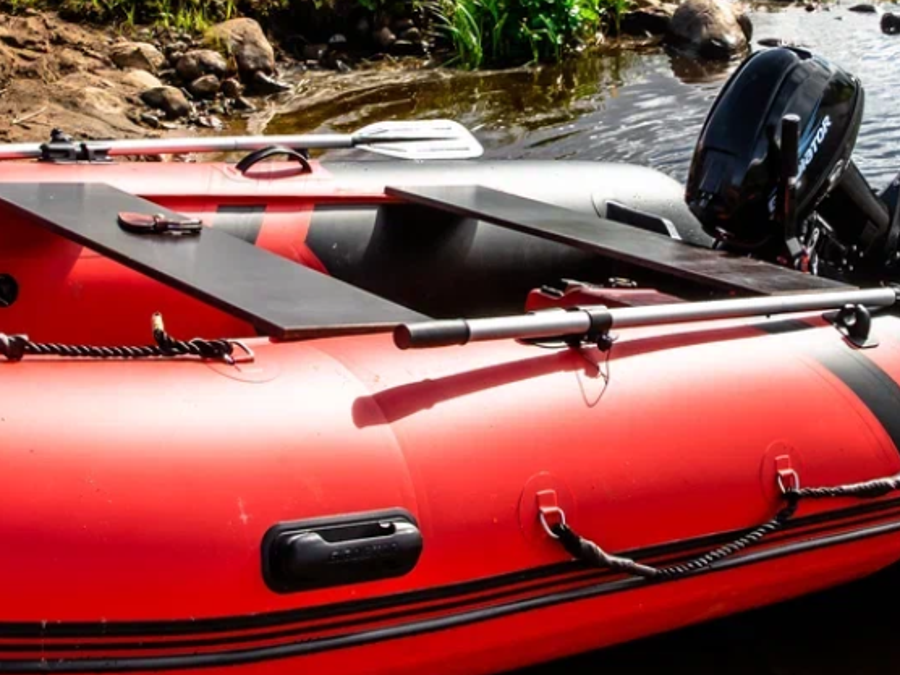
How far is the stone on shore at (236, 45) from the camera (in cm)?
733.2
